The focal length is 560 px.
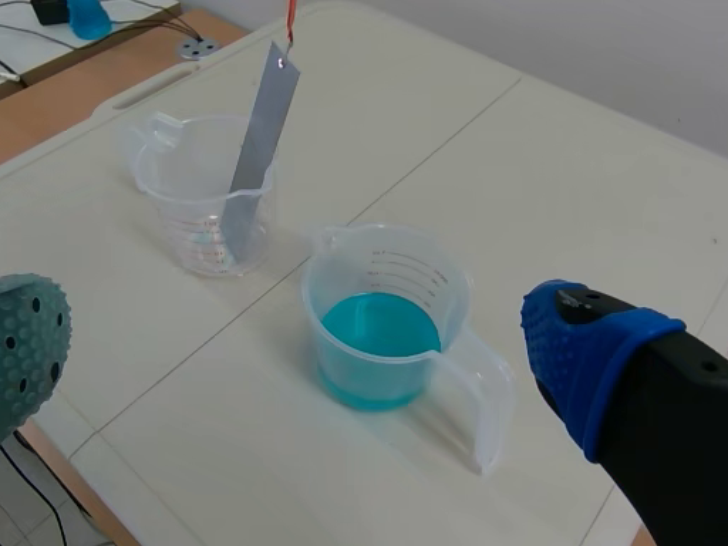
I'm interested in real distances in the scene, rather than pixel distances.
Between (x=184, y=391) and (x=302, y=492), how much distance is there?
0.329 feet

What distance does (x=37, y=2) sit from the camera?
990 millimetres

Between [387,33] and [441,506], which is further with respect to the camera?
[387,33]

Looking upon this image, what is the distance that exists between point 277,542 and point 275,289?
173mm

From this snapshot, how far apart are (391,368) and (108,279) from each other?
236 millimetres

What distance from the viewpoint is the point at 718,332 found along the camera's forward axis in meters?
0.399

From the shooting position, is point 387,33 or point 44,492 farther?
point 44,492

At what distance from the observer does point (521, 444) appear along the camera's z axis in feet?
1.115

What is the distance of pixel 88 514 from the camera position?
0.302 meters

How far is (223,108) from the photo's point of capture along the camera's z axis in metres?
0.536

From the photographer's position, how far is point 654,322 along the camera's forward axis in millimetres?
87

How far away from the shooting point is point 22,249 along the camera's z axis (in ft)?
1.362

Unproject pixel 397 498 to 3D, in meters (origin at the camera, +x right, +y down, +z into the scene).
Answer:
(0.019, 0.129, 0.315)

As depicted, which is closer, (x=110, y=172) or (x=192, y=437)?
(x=192, y=437)

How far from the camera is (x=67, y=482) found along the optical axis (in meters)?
0.311

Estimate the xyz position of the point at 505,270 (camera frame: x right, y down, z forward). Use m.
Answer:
(0.107, -0.001, 0.425)

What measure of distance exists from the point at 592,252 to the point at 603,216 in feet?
0.147
